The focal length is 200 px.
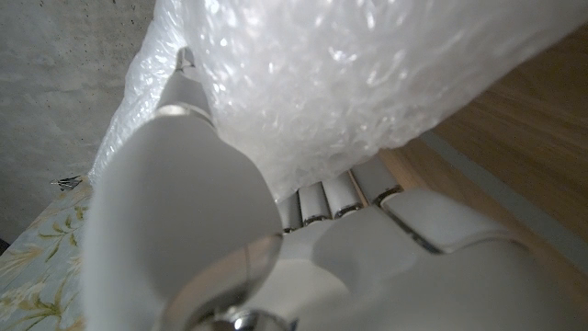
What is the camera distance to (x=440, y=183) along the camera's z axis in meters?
0.272

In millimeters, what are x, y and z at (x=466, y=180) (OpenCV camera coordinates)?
(206, 10, 238)

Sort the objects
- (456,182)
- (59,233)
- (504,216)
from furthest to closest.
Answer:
(59,233), (456,182), (504,216)

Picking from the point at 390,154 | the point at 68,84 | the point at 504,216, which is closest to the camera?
the point at 504,216

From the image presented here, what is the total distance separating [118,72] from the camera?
722 millimetres

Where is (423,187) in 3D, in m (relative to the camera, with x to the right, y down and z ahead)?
(0.197, 0.022, 0.302)

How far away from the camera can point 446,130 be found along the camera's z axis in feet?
0.834

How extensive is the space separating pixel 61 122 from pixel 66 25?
33.2 centimetres

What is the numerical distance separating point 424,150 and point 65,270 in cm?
73.3

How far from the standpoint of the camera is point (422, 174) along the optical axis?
300 millimetres

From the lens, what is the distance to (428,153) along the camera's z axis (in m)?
0.285

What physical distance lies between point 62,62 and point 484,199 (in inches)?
44.23

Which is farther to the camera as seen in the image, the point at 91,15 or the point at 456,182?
the point at 91,15

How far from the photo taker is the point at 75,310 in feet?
1.251

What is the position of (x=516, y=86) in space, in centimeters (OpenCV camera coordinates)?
(20.6, -7.0, 18.5)

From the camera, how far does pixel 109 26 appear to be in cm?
65.2

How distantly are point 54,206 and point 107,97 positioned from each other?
14.87 inches

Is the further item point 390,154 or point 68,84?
point 68,84

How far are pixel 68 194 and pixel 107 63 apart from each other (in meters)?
0.419

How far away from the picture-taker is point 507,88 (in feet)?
0.631

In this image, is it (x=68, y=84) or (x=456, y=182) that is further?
(x=68, y=84)

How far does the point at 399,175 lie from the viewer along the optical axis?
1.147 ft

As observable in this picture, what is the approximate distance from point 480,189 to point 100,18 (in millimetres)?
1008
